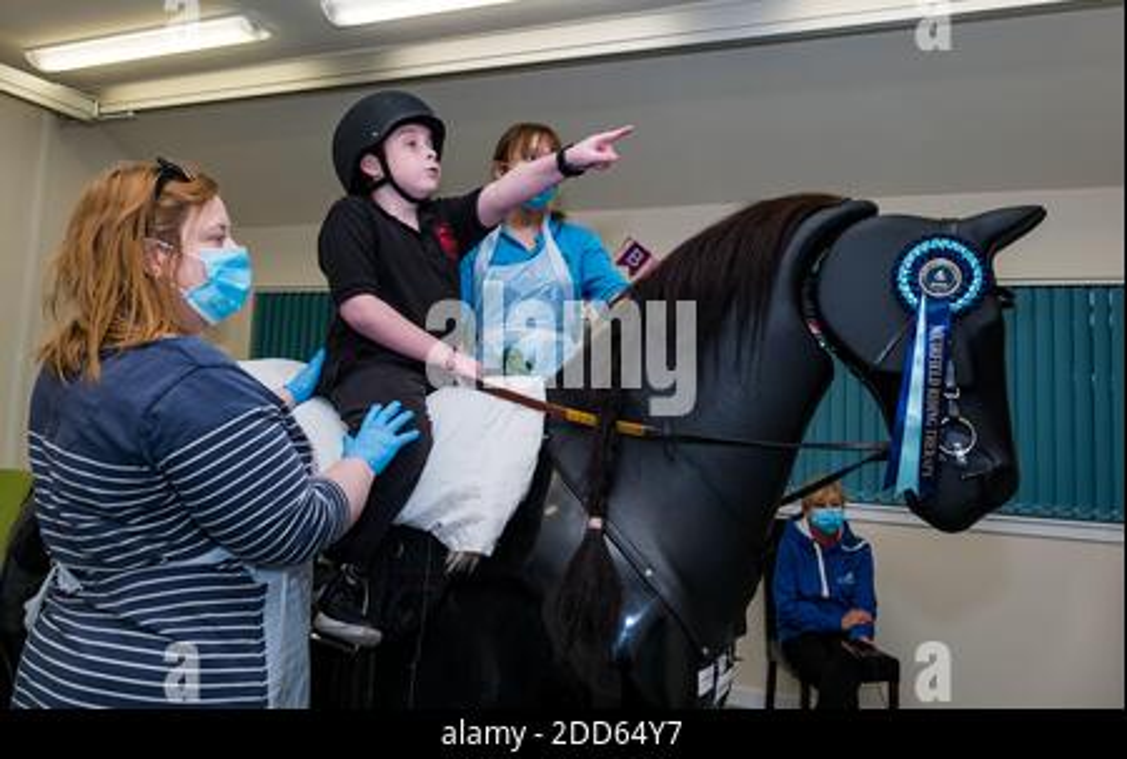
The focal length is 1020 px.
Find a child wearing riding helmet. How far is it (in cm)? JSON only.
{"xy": [399, 291], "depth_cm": 221.8}
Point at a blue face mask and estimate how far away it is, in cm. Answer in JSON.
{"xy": [221, 284], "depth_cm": 180.2}
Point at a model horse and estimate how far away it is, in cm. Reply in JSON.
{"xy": [707, 492], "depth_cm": 193.4}
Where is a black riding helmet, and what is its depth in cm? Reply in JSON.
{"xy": [376, 131], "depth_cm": 223.7}
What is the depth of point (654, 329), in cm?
199.2
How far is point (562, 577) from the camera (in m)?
1.910
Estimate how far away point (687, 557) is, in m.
1.909
